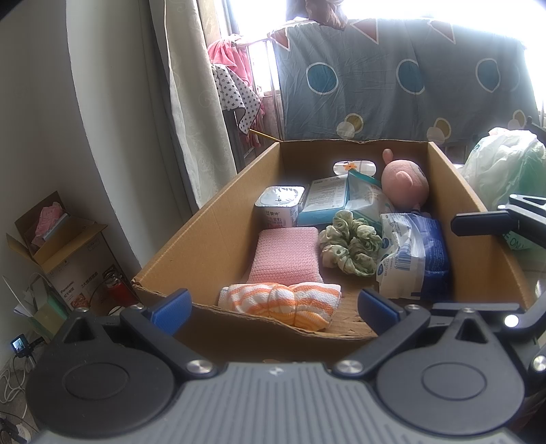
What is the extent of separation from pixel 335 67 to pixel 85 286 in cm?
167.1

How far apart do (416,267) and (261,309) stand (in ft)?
0.505

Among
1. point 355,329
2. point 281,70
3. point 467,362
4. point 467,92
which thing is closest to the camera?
point 467,362

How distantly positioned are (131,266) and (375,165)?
0.775 meters

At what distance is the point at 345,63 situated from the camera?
4.057ft

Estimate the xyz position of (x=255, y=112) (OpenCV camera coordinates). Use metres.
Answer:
(-0.098, -0.643, 1.195)

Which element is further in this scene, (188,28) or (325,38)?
(325,38)

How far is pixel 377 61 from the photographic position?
1.150 meters

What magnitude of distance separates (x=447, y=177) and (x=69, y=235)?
37.64 inches

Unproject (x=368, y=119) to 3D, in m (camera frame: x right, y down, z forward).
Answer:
(0.578, -0.735, 1.385)

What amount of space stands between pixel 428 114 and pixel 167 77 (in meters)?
1.398

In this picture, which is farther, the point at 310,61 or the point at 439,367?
the point at 310,61

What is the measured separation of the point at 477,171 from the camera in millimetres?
242

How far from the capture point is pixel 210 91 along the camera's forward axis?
0.753 meters

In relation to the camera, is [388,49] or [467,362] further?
[388,49]

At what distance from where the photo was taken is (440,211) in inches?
10.80

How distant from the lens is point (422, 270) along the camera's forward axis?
0.717ft

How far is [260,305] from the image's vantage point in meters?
0.222

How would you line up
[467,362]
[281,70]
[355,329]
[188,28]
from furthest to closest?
[281,70] → [188,28] → [355,329] → [467,362]

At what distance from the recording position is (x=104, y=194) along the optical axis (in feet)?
2.064

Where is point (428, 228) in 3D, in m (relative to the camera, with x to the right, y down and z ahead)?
(0.175, -0.011, 0.252)

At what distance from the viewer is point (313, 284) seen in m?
0.233

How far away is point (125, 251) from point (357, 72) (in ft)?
4.984
